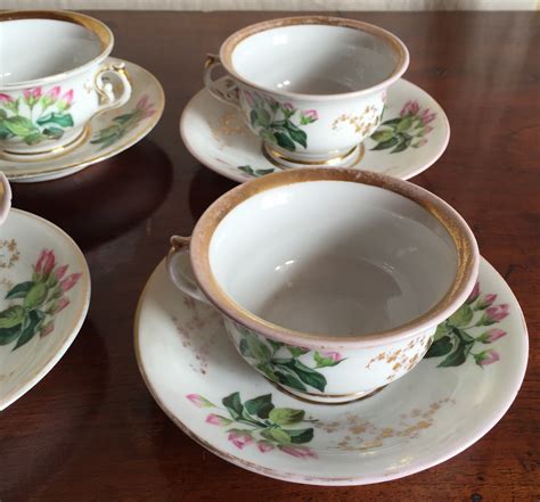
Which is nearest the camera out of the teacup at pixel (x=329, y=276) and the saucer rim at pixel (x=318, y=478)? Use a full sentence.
Between the teacup at pixel (x=329, y=276) and the saucer rim at pixel (x=318, y=478), the one that comes first in depth is the saucer rim.

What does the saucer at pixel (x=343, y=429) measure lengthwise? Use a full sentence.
The estimate for the length of the saucer at pixel (x=343, y=429) is 12.6 centimeters.

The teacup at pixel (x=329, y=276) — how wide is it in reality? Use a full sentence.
A grasp on the teacup at pixel (x=329, y=276) requires a jaw opening of about 8.7 centimeters.

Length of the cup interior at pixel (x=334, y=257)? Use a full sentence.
The estimate for the length of the cup interior at pixel (x=334, y=257) is 9.6 centimeters.

